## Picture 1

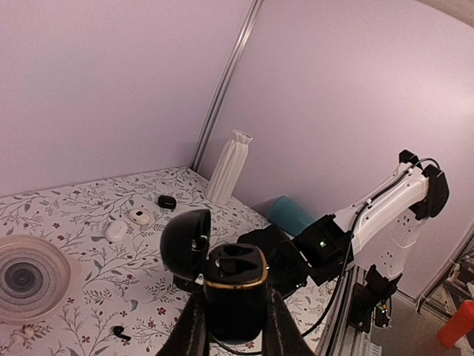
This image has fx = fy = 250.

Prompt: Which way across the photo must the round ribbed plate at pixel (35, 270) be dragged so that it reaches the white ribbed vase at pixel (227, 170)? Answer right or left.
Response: Right

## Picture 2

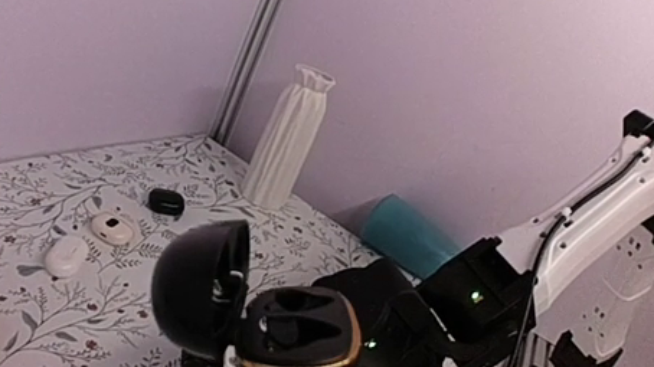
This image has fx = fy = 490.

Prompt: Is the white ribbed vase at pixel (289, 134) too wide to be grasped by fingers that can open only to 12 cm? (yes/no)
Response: No

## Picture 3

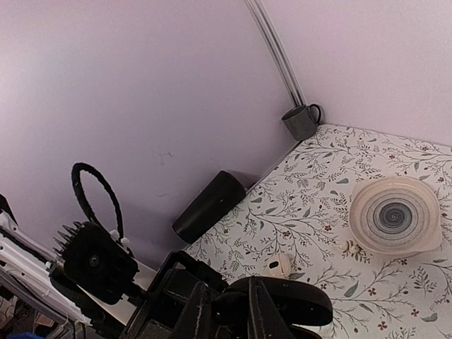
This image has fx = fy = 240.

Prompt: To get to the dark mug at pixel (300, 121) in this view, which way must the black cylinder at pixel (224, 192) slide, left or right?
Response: Right

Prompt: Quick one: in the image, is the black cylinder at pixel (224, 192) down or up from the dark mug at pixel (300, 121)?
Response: Down

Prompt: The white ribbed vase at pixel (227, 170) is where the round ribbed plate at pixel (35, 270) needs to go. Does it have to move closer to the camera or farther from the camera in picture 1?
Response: Farther

